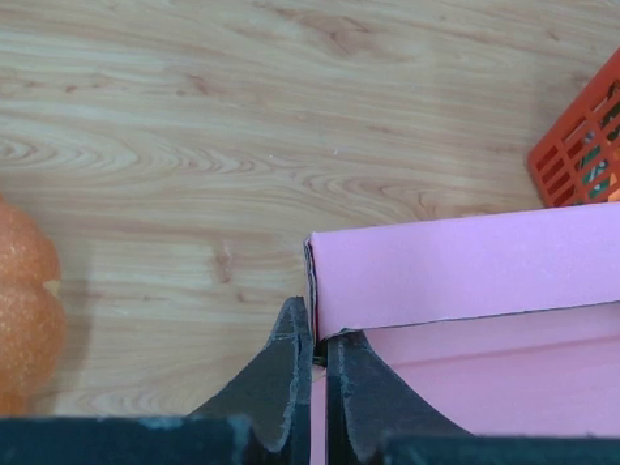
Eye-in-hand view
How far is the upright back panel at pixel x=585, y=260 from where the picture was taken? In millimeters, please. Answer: 115 mm
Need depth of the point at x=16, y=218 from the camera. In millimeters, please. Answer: 350 mm
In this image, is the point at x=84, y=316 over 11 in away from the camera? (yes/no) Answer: Yes
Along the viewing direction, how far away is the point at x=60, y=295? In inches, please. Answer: 17.5 in
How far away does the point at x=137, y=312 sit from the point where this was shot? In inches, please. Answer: 17.9 in
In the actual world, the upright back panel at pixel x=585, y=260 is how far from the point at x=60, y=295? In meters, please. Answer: 0.418 m
